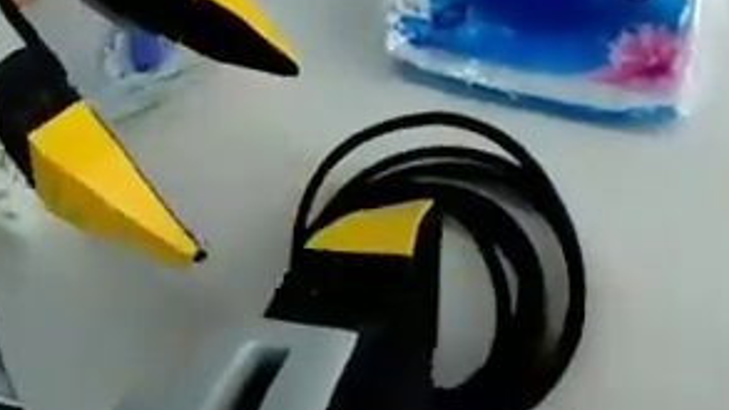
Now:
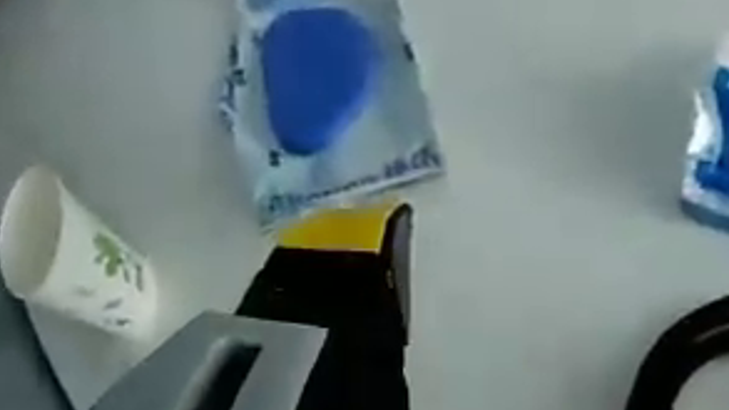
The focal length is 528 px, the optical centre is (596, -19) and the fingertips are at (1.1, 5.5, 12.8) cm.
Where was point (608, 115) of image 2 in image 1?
out of view
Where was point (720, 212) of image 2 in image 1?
[427, 68]
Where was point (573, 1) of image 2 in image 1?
out of view
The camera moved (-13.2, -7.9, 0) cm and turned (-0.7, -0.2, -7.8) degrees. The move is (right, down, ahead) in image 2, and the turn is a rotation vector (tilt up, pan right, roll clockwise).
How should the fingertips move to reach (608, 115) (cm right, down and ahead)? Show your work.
Match in image 1: out of view, so can't triangulate
Estimated depth ≈ 26.4 cm
Right of the camera ≈ 0.6 cm
Down from the camera ≈ 6.9 cm
Offset = (right, down, depth) - fingertips = (0.6, 6.9, 26.4) - (1.1, 5.5, 12.8) = (-0.5, 1.4, 13.6) cm
Would the fingertips close on that exact spot? no
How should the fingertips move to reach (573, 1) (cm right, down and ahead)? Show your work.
Match in image 1: out of view, so can't triangulate
Estimated depth ≈ 32.9 cm
Right of the camera = (x - centre x) · depth / focal length = (573 - 596) · 32.9 / 528 = -1.4 cm
Down from the camera = (y - centre y) · depth / focal length = (1 - (-19)) · 32.9 / 528 = 1.2 cm
Offset = (right, down, depth) - fingertips = (-1.4, 1.2, 32.9) - (1.1, 5.5, 12.8) = (-2.5, -4.3, 20.1) cm
Would the fingertips close on that exact spot? no
